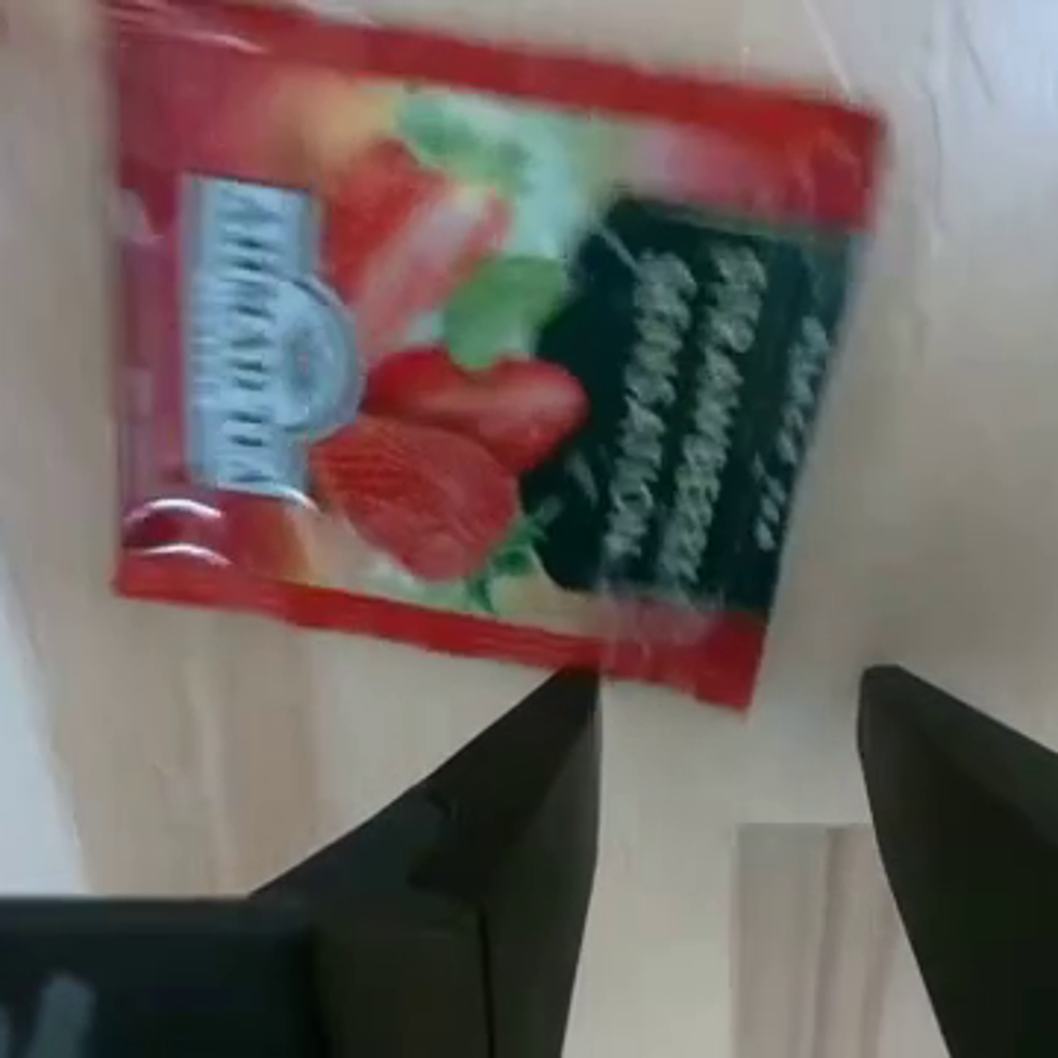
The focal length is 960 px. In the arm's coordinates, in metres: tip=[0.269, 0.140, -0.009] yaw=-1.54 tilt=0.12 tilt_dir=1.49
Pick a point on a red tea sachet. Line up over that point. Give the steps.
Red tea sachet: at (480, 383)
Spot straight below the gripper: (733, 693)
Error right in the picture ≈ -0.028 m
Error up in the picture ≈ 0.036 m
Picture right, in the arm's axes = (cos(yaw), sin(yaw)) = (cos(-1.54), sin(-1.54)) = (0.031, -1.000)
Picture up, in the arm's axes = (-sin(yaw), cos(yaw)) = (1.000, 0.031)
Move = error right × picture right + error up × picture up = -0.028 × (0.031, -1.000) + 0.036 × (1.000, 0.031) = (0.035, 0.029) m
New position = tip + move = (0.269, 0.140) + (0.035, 0.029) = (0.304, 0.169) m
Length of the move = √(0.035² + 0.029²) = 0.045 m
Lined up before the move (within 0.02 m)? 0.045 ≥ 0.02, so no
